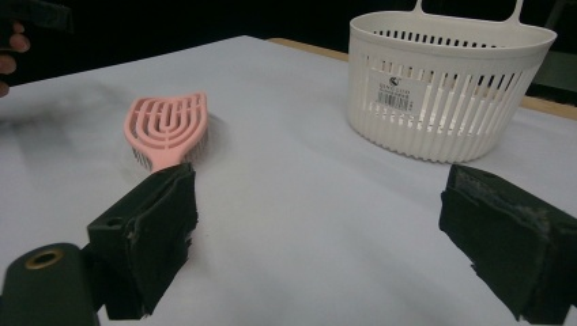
closer to camera: the spot at pixel [426, 209] or the spot at pixel [353, 273]?
Answer: The spot at pixel [353, 273]
Let me check the distance from the spot at pixel [403, 309] to the spot at pixel [246, 139]. Measure in meters.
Answer: 0.207m
Compute the depth of the spot at pixel [433, 232] in camera coordinates. Measure in meters.
Answer: 0.200m
How far back is the spot at pixel [246, 139] relative to the spot at pixel [199, 294], as seen by the camera? Measure in meters.
Answer: 0.135m
Work out how far the spot at pixel [353, 273] is from the spot at pixel [426, 209]. Measure in meters.
Answer: 0.082m
Let me know the depth of the spot at pixel [177, 234]. Measure in meters.
Answer: 0.082m
Tell me the distance from the camera to the spot at pixel [403, 309]. Measure in meters.
Answer: 0.159m
